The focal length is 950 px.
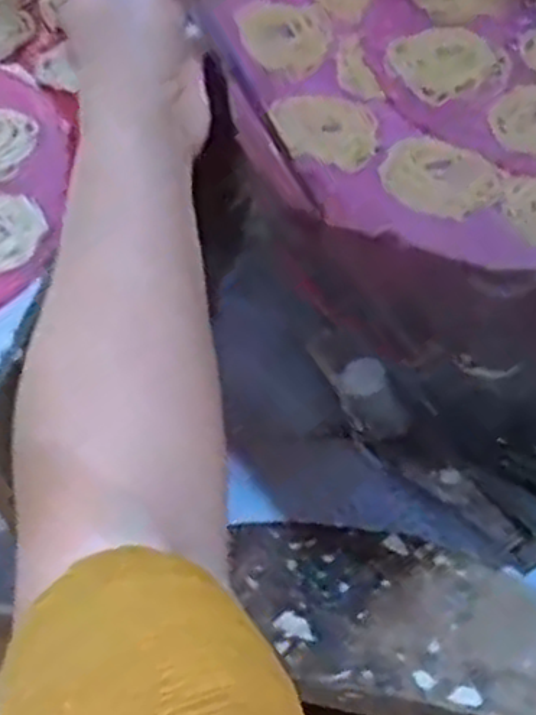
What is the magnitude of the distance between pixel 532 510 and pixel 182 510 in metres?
0.512

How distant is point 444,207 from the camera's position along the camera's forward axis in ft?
1.754

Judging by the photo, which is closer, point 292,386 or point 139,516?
point 139,516

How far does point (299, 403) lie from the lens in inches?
32.56

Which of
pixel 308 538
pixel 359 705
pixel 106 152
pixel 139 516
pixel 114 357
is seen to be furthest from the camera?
pixel 308 538

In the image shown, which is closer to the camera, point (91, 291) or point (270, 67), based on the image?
point (91, 291)

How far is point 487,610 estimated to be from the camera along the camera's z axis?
0.718m

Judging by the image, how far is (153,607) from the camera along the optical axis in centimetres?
26.0

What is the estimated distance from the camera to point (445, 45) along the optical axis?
0.643 metres

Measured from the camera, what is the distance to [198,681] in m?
0.239

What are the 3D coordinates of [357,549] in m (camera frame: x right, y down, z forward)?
(0.074, 0.160, 0.777)

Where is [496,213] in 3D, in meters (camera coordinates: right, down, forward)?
(0.126, -0.079, 0.528)

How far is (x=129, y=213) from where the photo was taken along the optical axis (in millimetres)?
391

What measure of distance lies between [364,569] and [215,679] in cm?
53.7

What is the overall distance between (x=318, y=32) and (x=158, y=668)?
1.676ft

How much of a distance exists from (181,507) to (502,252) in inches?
10.16

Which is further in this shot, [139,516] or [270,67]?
[270,67]

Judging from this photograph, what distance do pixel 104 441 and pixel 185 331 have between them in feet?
0.270

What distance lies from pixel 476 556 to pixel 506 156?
0.339 m

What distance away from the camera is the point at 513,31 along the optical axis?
0.641 meters

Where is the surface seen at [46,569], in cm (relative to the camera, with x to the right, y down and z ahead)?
(-6.6, 6.5, 29.1)

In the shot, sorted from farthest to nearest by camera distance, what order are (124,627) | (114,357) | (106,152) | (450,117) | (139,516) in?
(450,117), (106,152), (114,357), (139,516), (124,627)

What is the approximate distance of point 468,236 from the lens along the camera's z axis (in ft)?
1.691
